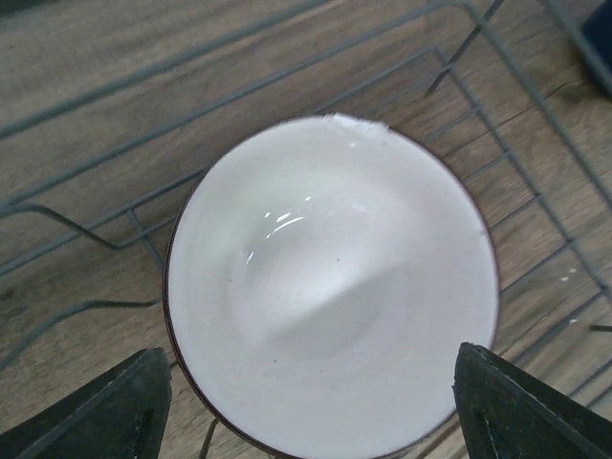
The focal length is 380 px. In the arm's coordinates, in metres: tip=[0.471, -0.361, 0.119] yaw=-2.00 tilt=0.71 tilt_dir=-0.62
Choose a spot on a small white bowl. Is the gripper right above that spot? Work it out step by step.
Small white bowl: at (332, 268)
Going straight down, the gripper lands at: (289, 355)
Offset right in the picture ≈ 0.020 m
Offset up in the picture ≈ 0.038 m
Picture right, in the arm's axes = (cos(yaw), sin(yaw)) = (cos(-2.00), sin(-2.00)) = (-0.416, -0.909)
Picture up, in the arm's axes = (-sin(yaw), cos(yaw)) = (0.909, -0.416)
Move = offset right · picture right + offset up · picture up = 0.020 · (-0.416, -0.909) + 0.038 · (0.909, -0.416) = (0.026, -0.034) m
Goal = tip + move = (0.471, -0.361) + (0.026, -0.034) = (0.497, -0.395) m
Length of the move = √(0.026² + (-0.034)²) = 0.043 m
Lined up (within 0.02 m)? 0.043 ≥ 0.02, so no
